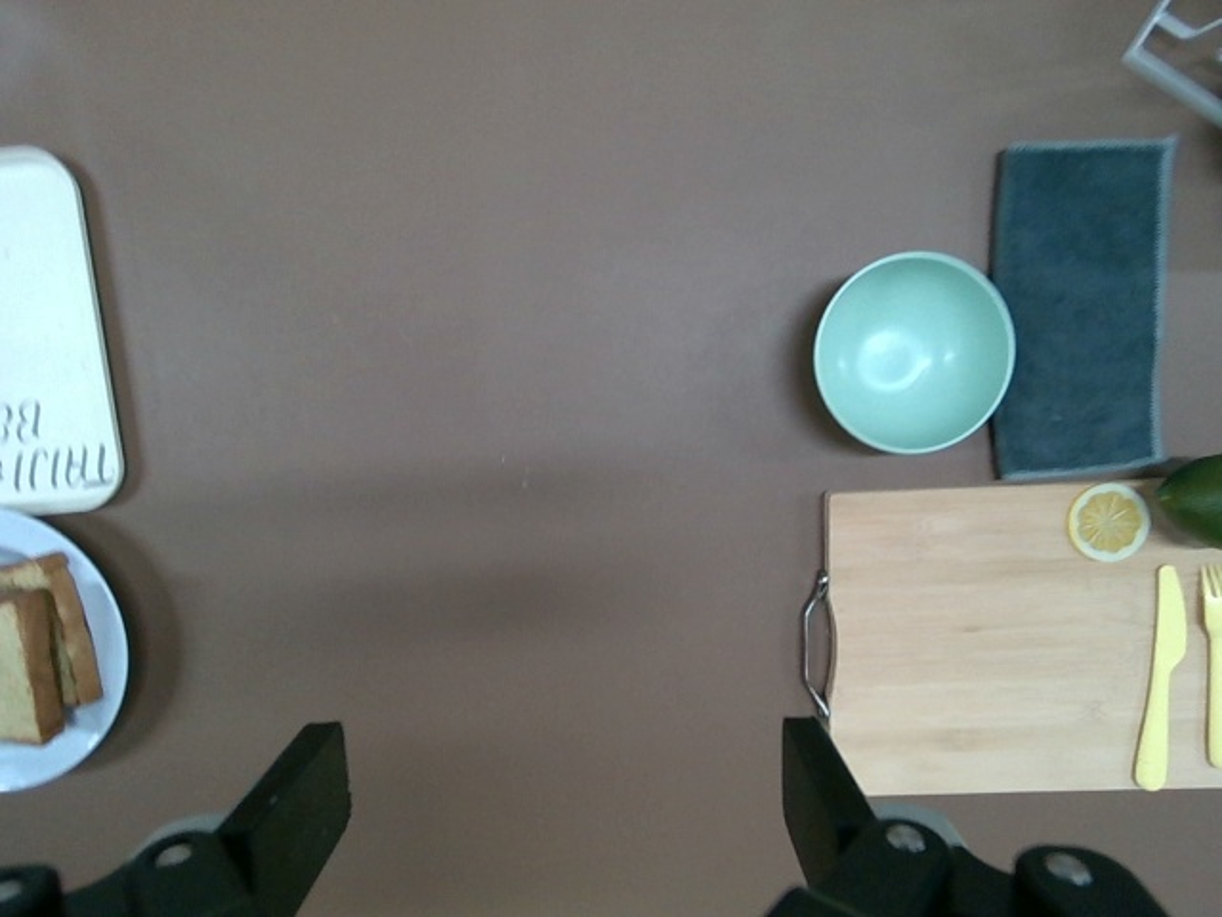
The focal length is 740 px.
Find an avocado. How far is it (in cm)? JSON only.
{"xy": [1190, 491], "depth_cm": 49.4}
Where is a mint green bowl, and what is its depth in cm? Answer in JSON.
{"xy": [913, 339], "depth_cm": 53.0}
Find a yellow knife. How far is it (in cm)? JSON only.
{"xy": [1169, 619], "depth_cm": 54.6}
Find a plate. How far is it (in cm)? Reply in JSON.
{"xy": [35, 772], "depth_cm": 55.3}
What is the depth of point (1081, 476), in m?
0.55
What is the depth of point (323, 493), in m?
0.56
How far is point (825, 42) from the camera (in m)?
0.52
